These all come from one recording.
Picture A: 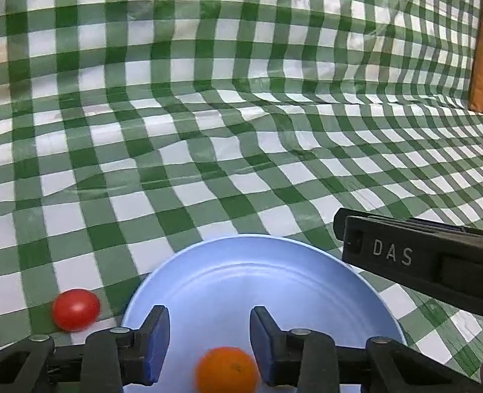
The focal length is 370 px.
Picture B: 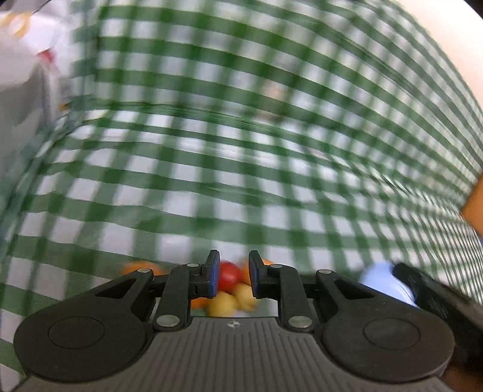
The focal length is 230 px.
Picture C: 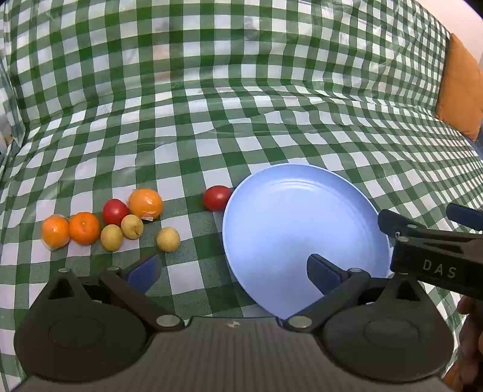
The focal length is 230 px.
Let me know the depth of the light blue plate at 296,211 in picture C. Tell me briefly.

26.2cm from the camera.

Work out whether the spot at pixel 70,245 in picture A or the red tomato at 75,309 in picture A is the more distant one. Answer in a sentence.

The spot at pixel 70,245 in picture A is the farther one.

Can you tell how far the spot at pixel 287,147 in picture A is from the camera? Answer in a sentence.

The camera is 44.2cm from the spot at pixel 287,147 in picture A.

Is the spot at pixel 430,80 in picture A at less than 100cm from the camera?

yes

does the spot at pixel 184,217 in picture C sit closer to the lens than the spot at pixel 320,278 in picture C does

no

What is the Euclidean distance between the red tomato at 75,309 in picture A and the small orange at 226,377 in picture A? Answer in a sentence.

I get 10.4cm.

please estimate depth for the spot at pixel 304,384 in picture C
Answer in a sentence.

Its depth is about 3.5cm.

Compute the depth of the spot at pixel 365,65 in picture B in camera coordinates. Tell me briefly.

Somewhere near 33.3cm.

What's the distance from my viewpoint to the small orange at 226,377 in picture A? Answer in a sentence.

The camera is 18.9cm from the small orange at 226,377 in picture A.

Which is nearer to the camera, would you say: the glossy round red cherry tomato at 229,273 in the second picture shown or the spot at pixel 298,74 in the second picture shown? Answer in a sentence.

I'd say the glossy round red cherry tomato at 229,273 in the second picture shown.

